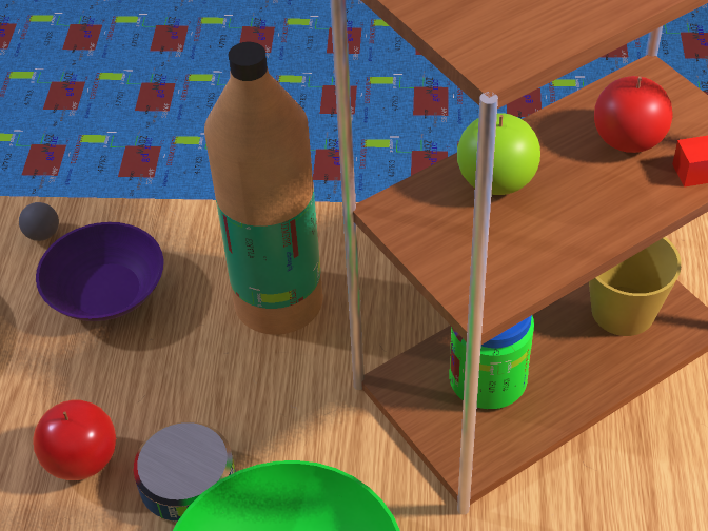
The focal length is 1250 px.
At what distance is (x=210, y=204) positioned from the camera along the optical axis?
1323mm

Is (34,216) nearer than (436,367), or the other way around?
(436,367)

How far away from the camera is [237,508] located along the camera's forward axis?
1.056 metres

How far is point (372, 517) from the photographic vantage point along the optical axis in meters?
1.036

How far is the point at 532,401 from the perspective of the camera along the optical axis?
3.705 feet

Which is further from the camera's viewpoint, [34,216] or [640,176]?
[34,216]

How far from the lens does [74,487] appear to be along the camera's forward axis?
110.3cm

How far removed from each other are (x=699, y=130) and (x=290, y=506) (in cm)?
46.7

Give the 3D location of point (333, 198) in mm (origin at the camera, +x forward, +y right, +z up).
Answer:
(2438, -40, 131)

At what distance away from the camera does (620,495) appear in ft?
3.533

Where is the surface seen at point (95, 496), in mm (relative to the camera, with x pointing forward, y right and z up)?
(1096, -226, -202)

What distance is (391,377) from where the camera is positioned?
1.153 metres

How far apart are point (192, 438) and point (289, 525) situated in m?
0.114

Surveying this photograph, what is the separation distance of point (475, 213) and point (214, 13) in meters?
2.150

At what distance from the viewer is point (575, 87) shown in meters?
2.626

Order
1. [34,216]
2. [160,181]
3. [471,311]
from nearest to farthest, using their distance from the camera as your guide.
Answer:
[471,311] < [34,216] < [160,181]

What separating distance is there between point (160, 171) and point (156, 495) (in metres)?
1.515
